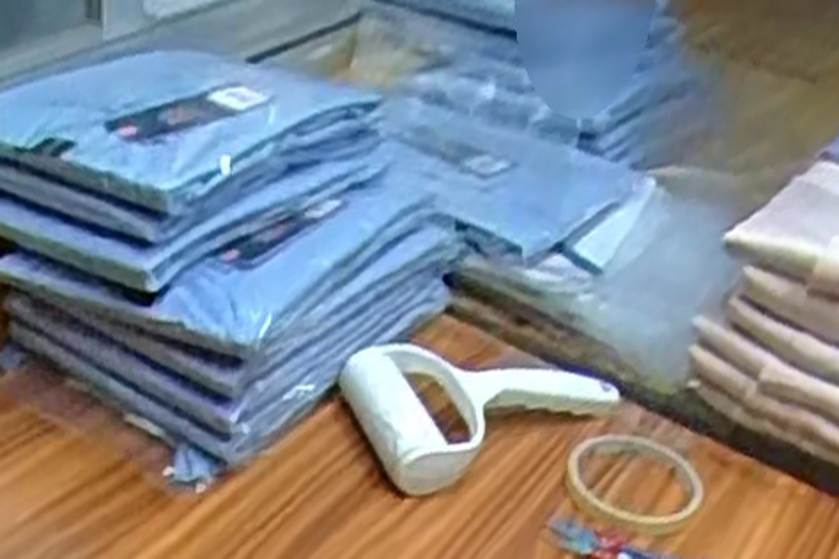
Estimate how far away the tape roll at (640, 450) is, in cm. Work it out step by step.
Edges: (567, 458), (703, 501)
Real size ≈ 9.5 cm
Size in the image = √((703 − 567)² + (501 − 458)²) = 143 px
Focal length ≈ 1220 px
Depth = focal length × real size / size in the image = 1220 × 9.5 / 143 = 81.0 cm
